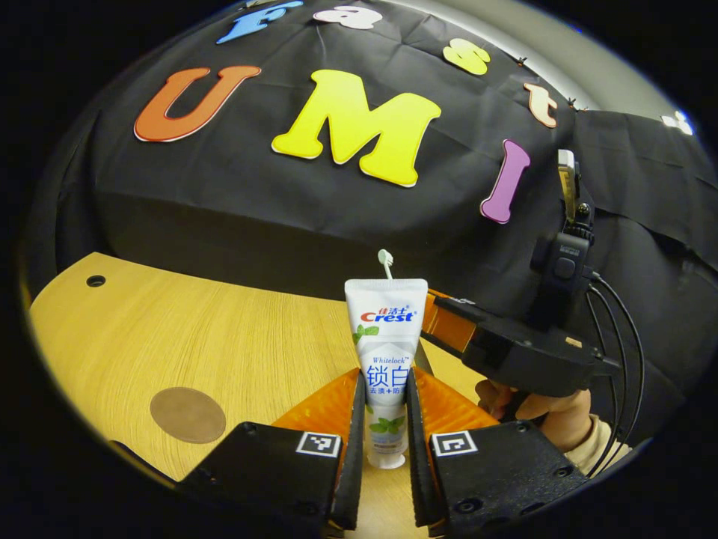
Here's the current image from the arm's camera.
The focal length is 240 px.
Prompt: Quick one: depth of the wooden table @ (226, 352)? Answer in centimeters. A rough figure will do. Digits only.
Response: 29

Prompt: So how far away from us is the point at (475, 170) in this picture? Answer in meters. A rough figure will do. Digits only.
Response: 0.54

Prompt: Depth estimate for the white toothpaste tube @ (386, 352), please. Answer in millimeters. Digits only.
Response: 120

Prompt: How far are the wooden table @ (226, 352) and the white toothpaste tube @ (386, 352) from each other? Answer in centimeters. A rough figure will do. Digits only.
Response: 28

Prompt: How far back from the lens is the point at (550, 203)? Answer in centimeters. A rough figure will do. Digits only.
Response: 63

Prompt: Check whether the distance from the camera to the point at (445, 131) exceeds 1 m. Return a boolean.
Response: False

